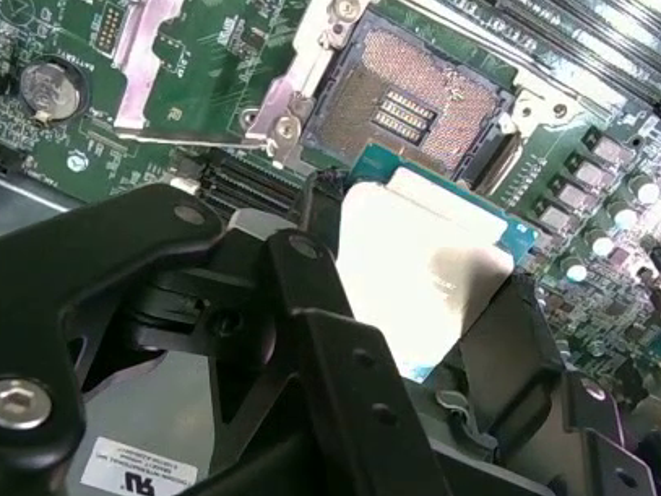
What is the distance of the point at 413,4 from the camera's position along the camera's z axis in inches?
8.31

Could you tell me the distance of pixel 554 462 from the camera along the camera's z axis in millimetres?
100

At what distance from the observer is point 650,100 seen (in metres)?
0.221

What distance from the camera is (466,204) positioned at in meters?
0.143

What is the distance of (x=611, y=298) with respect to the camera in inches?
10.44

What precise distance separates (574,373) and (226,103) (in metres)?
0.160

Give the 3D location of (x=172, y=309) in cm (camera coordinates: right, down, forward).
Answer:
(-2.5, 1.0, 10.4)

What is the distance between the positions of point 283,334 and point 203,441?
11.9 cm

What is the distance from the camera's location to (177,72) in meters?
0.230

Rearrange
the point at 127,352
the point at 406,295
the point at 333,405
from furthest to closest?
the point at 406,295
the point at 127,352
the point at 333,405

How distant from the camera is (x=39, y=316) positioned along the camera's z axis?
74 millimetres

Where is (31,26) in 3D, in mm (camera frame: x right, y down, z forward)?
(-101, -74, 227)

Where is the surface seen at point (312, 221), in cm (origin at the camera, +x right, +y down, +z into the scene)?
(-0.3, -0.5, 13.0)

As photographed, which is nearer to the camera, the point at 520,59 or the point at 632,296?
the point at 520,59

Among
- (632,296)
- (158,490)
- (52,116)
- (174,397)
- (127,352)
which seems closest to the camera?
(127,352)

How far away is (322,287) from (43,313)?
0.140 ft

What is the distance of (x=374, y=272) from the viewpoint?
0.485 feet

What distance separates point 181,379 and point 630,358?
196 mm

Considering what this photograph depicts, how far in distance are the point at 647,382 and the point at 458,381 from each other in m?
0.082

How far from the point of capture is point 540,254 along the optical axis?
25.4 centimetres

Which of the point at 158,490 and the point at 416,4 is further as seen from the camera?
the point at 416,4

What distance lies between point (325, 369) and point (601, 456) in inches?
1.75

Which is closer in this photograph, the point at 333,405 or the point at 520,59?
the point at 333,405
